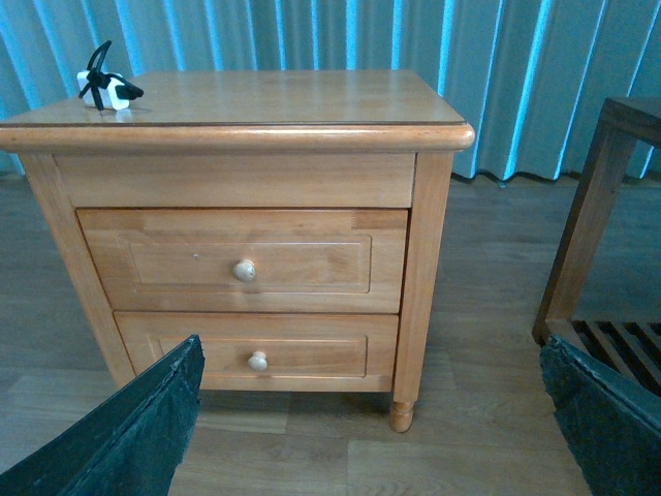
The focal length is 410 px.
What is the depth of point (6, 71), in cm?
143.8
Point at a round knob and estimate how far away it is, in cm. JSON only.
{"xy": [258, 362], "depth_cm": 55.3}
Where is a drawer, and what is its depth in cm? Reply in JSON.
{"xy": [313, 351], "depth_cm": 56.3}
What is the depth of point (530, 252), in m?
1.14
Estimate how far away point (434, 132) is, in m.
0.39
